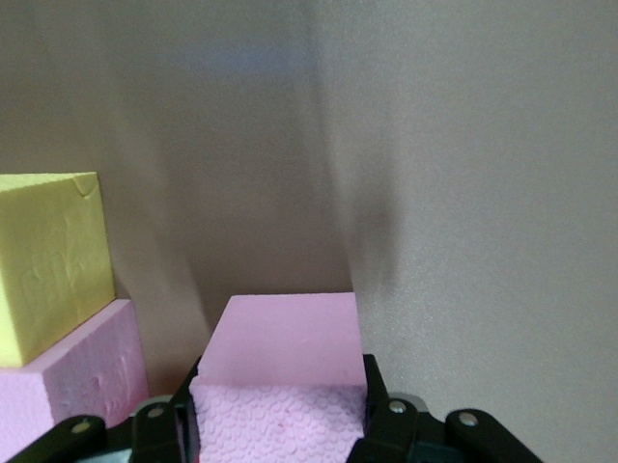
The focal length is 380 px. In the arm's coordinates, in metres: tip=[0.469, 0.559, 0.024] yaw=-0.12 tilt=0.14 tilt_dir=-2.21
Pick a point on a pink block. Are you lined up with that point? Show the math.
Pink block: pixel (286, 370)
Spot straight below the gripper: (286, 368)
Offset right in the picture ≈ 0.005 m
Offset up in the picture ≈ 0.023 m
Picture right, in the arm's axes = (cos(yaw), sin(yaw)) = (cos(-0.12), sin(-0.12)) = (0.993, -0.120)
Picture up, in the arm's axes = (-sin(yaw), cos(yaw)) = (0.120, 0.993)
Move = offset right · picture right + offset up · picture up = 0.005 · (0.993, -0.120) + 0.023 · (0.120, 0.993) = (0.008, 0.022) m
Target = tip + move = (0.469, 0.559) + (0.008, 0.022) = (0.477, 0.581) m
Length of the move = √(0.008² + 0.022²) = 0.023 m
Lined up (within 0.02 m)? 0.023 ≥ 0.02, so no
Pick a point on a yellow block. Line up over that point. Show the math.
Yellow block: pixel (48, 259)
Spot straight below the gripper: (286, 368)
Offset right in the picture ≈ -0.090 m
Offset up in the picture ≈ 0.053 m
Picture right, in the arm's axes = (cos(yaw), sin(yaw)) = (cos(-0.12), sin(-0.12)) = (0.993, -0.120)
Picture up, in the arm's axes = (-sin(yaw), cos(yaw)) = (0.120, 0.993)
Move = offset right · picture right + offset up · picture up = -0.090 · (0.993, -0.120) + 0.053 · (0.120, 0.993) = (-0.083, 0.063) m
Target = tip + move = (0.469, 0.559) + (-0.083, 0.063) = (0.386, 0.622) m
Length of the move = √((-0.083)² + 0.063²) = 0.104 m
Already lined up (within 0.02 m)? 0.104 ≥ 0.02, so no
